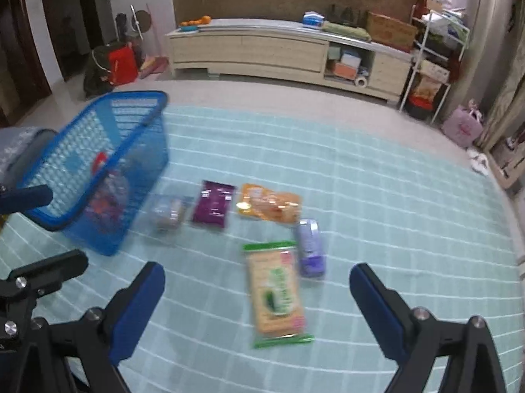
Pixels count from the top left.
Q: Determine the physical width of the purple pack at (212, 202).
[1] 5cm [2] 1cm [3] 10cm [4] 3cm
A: [1]
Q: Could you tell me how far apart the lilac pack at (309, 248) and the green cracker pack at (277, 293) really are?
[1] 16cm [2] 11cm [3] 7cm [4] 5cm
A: [3]
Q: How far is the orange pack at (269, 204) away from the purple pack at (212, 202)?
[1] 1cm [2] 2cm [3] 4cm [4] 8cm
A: [4]
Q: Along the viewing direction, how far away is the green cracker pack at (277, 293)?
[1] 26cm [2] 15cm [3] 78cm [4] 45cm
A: [1]
